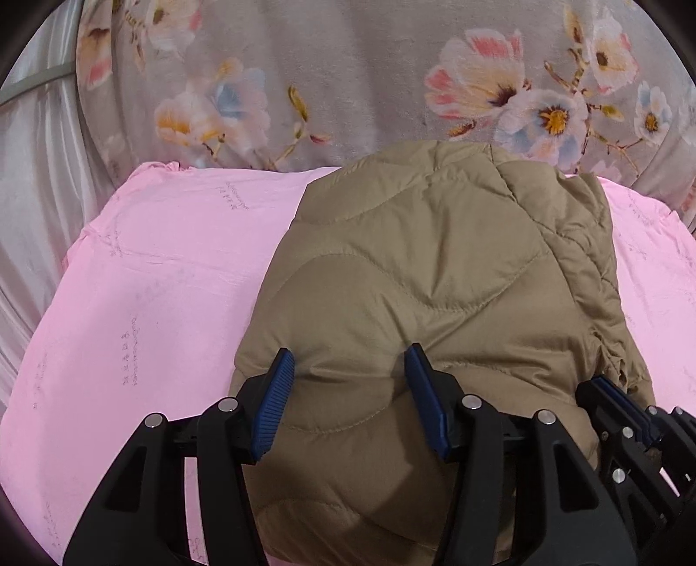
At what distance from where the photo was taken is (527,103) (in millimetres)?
306

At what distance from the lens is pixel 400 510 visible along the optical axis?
6.8 centimetres

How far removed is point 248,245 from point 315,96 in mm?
271

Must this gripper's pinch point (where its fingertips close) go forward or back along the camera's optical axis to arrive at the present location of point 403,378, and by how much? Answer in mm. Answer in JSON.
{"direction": "back", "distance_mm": 23}

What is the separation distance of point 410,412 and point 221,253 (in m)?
0.290

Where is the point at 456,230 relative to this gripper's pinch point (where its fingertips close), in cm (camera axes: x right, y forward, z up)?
(5.9, 0.6, 6.4)

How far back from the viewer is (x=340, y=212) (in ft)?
0.572

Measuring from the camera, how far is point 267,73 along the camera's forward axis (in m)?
0.324

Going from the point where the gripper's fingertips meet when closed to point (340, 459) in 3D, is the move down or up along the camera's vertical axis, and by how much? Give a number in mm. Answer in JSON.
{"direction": "down", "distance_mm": 32}

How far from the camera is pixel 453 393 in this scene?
0.080 metres

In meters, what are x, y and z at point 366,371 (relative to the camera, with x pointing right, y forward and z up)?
(0.008, 0.111, -0.038)

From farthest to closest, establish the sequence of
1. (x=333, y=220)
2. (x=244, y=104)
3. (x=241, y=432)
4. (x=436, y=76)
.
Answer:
(x=244, y=104)
(x=436, y=76)
(x=333, y=220)
(x=241, y=432)

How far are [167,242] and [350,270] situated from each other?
30.6cm

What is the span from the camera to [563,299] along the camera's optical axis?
10.8 cm

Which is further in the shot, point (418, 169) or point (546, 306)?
point (418, 169)

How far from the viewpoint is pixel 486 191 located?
0.152 m

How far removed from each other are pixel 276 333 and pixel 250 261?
0.192 meters

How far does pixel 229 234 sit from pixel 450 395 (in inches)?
12.91

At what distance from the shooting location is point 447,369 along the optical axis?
109mm

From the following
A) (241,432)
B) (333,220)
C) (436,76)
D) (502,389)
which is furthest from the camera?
(436,76)

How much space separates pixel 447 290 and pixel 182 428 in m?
0.125

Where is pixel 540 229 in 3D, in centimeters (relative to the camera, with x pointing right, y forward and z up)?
(11.6, 12.9, 3.2)

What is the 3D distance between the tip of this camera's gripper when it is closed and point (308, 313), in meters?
0.028

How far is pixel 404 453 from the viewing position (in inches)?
3.23

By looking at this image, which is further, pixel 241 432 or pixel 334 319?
pixel 334 319

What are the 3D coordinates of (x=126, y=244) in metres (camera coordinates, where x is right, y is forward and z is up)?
(-0.335, 0.300, 0.059)
